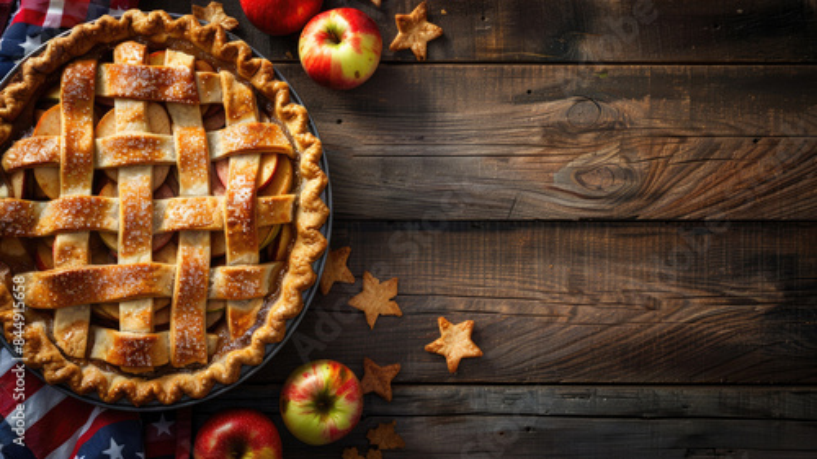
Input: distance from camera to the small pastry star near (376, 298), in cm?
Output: 68.8 cm
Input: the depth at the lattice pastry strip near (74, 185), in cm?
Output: 59.0 cm
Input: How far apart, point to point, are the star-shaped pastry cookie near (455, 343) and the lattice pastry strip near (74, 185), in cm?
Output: 33.9 cm
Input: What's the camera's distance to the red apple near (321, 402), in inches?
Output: 25.4 in
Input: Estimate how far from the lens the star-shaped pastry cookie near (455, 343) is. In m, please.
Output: 0.689 m
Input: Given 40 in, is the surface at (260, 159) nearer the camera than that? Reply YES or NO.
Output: YES
